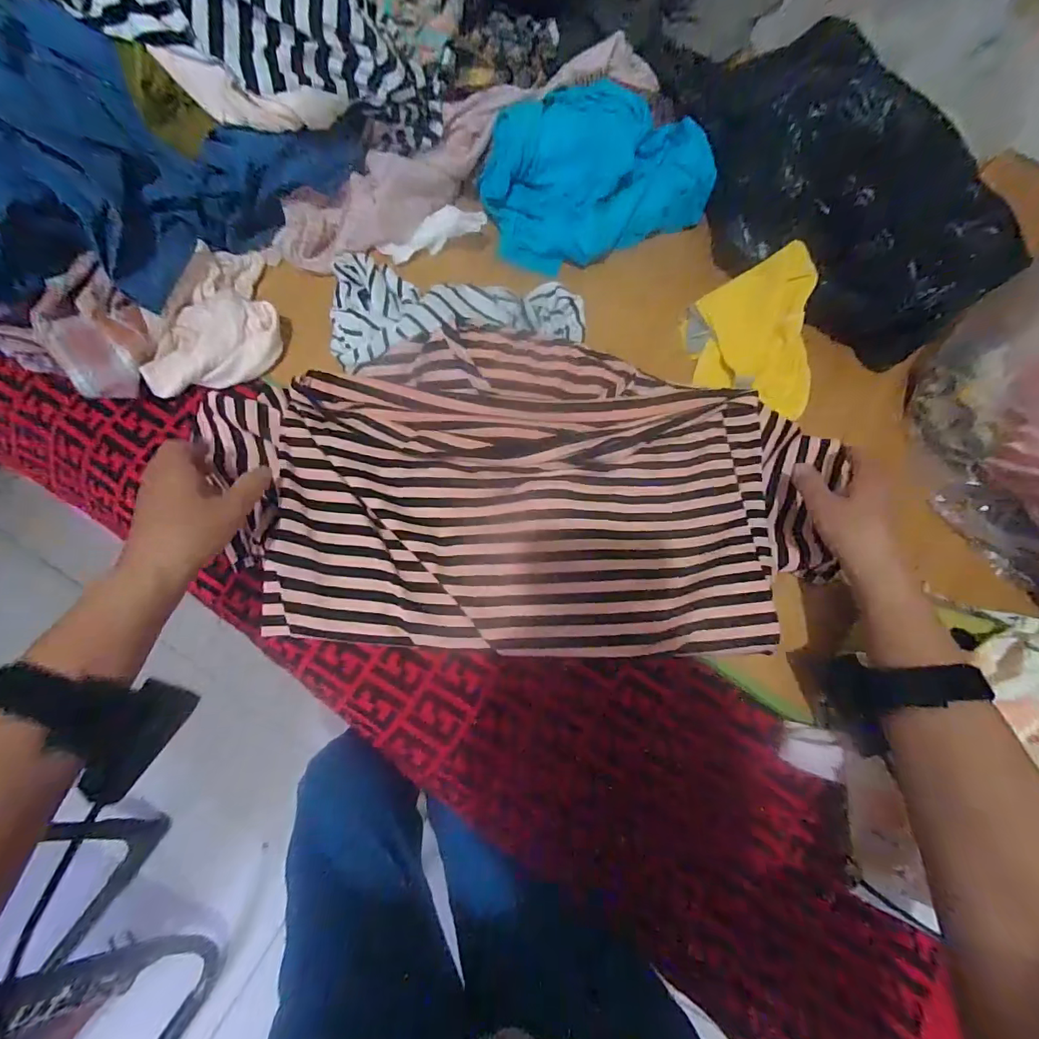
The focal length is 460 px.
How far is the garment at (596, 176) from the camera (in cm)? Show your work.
Endpoints: (483, 210), (702, 129)
True size ≈ 26.7 cm
Apparent size = √((702 - 483)² + (210 - 129)²) = 233 px
Distance = focal length · true size / apparent size = 460 · 26.7 / 233 = 52.7 cm
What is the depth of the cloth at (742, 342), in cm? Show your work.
Endpoints: (793, 241), (793, 421)
True size ≈ 19.2 cm
Apparent size = 421 - 241 = 180 px
Distance = focal length · true size / apparent size = 460 · 19.2 / 180 = 49.1 cm
